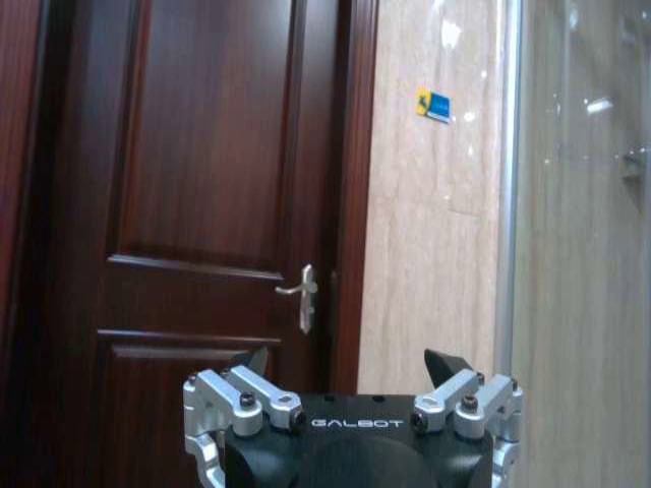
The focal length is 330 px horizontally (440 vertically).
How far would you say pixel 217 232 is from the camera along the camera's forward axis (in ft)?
2.930

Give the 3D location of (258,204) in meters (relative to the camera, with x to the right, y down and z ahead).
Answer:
(-0.201, -0.086, 0.936)

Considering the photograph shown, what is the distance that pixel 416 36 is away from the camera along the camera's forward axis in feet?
3.382

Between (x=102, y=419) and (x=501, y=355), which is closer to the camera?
(x=102, y=419)

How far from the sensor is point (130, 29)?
2.735 ft

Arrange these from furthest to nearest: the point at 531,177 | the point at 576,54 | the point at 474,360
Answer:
1. the point at 576,54
2. the point at 531,177
3. the point at 474,360

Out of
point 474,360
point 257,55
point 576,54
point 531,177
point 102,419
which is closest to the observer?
point 102,419

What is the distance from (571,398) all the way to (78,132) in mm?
1575

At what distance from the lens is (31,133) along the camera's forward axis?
684mm

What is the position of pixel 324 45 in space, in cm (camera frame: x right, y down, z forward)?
(-1.6, -46.5, 102.3)

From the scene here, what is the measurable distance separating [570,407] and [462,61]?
94.8 centimetres

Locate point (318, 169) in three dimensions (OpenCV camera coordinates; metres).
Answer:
(-0.034, -0.172, 1.000)

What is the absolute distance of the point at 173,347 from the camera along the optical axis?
0.844 metres

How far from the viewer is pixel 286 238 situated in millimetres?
958

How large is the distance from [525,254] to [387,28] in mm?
721

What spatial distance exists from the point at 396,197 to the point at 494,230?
384 millimetres

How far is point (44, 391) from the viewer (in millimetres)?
744

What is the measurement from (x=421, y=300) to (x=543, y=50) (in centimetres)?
84.9

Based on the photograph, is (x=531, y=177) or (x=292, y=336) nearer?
(x=292, y=336)

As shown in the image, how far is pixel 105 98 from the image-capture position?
2.654 feet

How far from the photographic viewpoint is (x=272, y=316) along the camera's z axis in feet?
3.065

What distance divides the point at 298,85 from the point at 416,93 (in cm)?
36.4

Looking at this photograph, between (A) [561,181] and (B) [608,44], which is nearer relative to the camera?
(A) [561,181]
